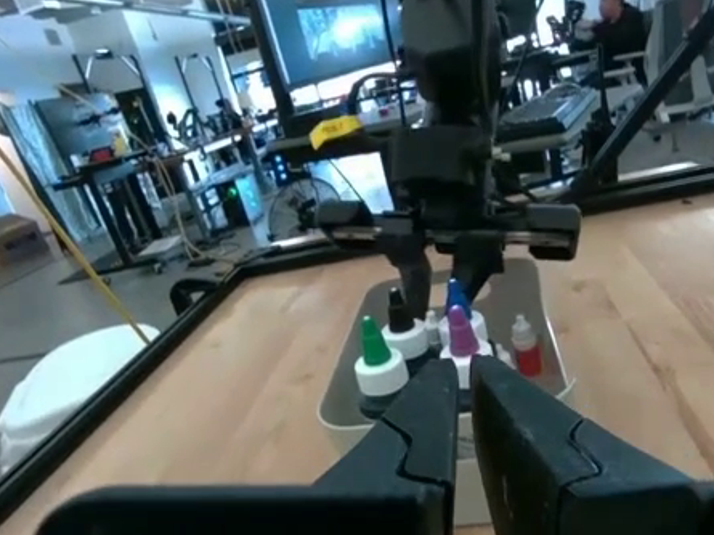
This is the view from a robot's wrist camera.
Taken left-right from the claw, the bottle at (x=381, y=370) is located 2.5 centimetres left.
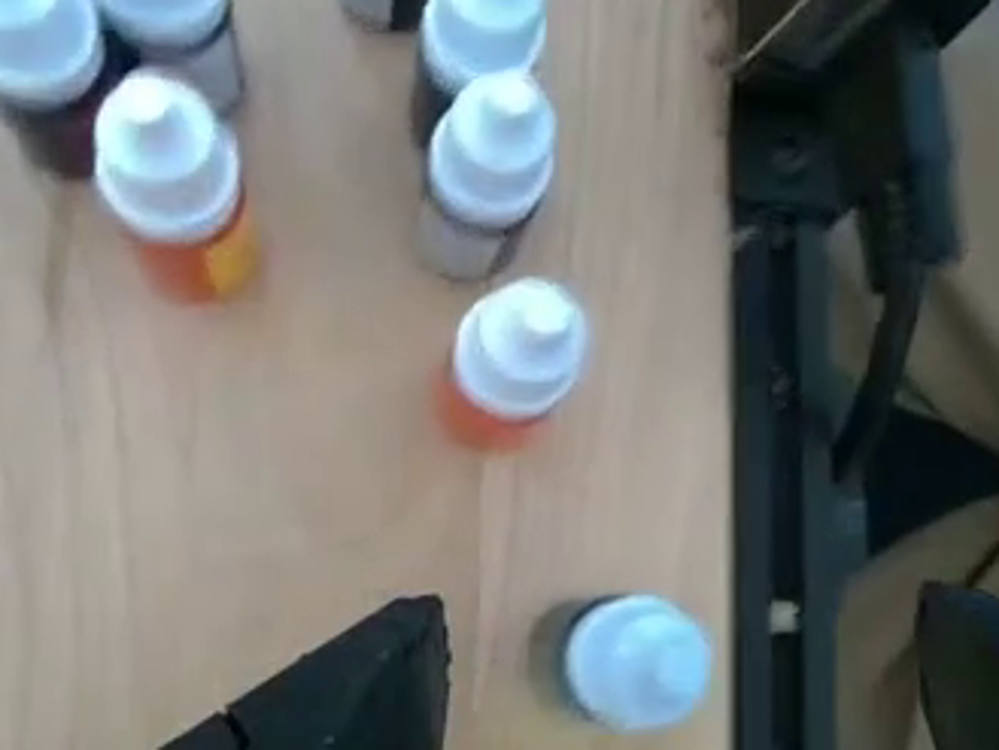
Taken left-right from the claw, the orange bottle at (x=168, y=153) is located 6.1 centimetres left.
